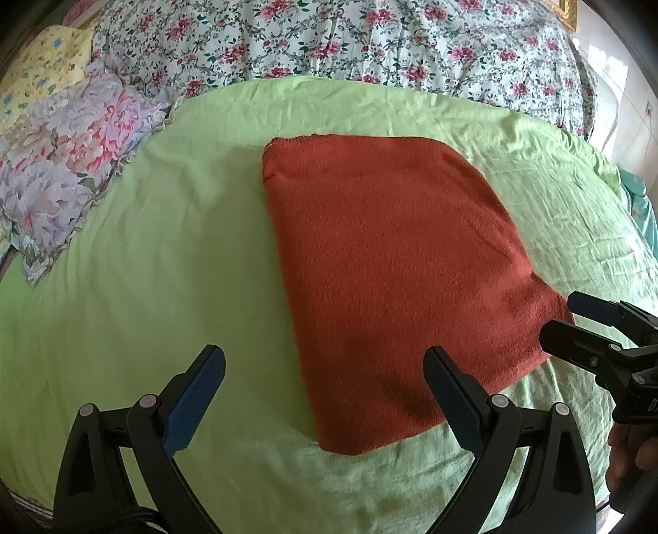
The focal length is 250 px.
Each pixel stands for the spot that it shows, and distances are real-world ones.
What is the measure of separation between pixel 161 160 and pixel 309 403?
379mm

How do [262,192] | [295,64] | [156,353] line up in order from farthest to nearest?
[295,64] → [262,192] → [156,353]

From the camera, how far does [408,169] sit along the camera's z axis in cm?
24.0

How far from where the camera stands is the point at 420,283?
169mm

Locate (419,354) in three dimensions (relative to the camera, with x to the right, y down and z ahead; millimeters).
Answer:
(59, 49, 145)

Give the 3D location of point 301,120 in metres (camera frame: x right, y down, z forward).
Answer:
(-0.035, -0.235, 0.332)

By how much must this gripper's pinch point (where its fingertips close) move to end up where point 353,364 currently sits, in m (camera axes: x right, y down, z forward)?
(0.017, 0.017, 0.012)

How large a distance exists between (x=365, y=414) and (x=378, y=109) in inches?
16.43

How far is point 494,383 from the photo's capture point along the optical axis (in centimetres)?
13.5

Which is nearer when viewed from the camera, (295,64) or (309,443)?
(309,443)

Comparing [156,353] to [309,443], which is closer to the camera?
[309,443]

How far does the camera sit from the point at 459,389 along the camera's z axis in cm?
7.8

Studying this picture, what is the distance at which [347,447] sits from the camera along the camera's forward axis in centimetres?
12.2

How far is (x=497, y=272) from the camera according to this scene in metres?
0.175

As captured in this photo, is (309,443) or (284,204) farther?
(284,204)

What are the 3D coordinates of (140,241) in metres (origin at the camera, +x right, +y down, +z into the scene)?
(-0.207, -0.039, 0.231)

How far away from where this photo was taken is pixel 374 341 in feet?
0.485

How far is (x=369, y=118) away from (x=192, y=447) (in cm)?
45.1

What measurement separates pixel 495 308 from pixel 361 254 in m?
0.113

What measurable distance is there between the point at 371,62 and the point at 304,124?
0.198m

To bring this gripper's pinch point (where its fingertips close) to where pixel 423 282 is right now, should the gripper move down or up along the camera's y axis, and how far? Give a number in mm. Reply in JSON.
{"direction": "up", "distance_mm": 30}

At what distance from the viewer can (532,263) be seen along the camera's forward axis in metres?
0.223

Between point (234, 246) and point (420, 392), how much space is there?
19.6 cm

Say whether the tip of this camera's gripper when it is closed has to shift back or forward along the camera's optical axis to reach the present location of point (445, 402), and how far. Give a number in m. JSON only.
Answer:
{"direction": "back", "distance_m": 0.044}

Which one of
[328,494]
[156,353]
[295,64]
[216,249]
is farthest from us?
[295,64]

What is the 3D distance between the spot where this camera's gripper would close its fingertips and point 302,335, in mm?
29

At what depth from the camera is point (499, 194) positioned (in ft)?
0.938
